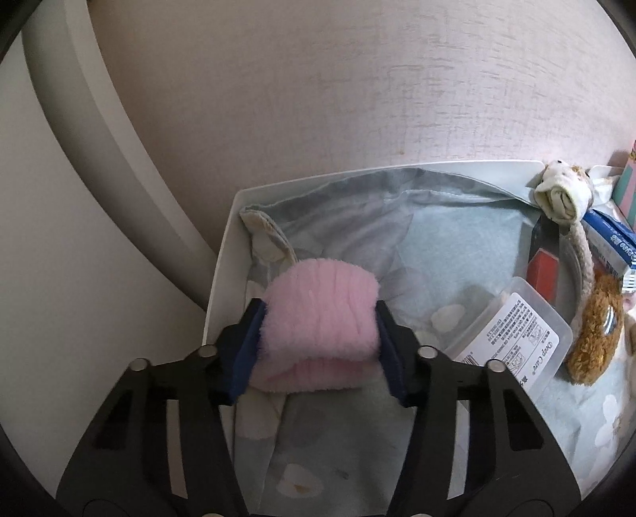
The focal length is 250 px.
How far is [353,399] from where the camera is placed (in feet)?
0.387

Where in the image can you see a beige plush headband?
(556, 195)

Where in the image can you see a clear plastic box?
[512, 338]

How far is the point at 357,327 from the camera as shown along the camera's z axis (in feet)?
0.305

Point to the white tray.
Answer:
(222,286)

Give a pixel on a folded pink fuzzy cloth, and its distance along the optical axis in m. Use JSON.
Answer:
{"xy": [318, 310], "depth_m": 0.096}

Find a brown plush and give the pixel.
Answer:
(596, 330)

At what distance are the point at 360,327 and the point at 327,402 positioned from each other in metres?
0.059

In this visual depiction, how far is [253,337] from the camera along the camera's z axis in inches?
3.42

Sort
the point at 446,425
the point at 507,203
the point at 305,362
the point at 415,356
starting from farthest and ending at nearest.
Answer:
the point at 507,203, the point at 305,362, the point at 415,356, the point at 446,425

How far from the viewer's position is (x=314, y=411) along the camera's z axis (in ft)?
0.396

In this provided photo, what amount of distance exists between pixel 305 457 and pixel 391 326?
9.8 cm

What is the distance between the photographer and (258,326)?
0.309ft

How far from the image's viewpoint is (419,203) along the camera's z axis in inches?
7.24

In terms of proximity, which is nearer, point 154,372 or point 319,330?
point 154,372

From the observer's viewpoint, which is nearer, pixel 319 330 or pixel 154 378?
pixel 154 378

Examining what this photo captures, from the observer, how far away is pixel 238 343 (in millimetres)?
78

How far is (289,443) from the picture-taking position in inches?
4.46

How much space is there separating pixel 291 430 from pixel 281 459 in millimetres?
20

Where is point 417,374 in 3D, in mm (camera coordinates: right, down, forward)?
(31, 35, 65)

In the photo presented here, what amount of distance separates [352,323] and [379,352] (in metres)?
0.016

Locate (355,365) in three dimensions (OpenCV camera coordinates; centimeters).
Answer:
(1.8, 4.7, 10.2)
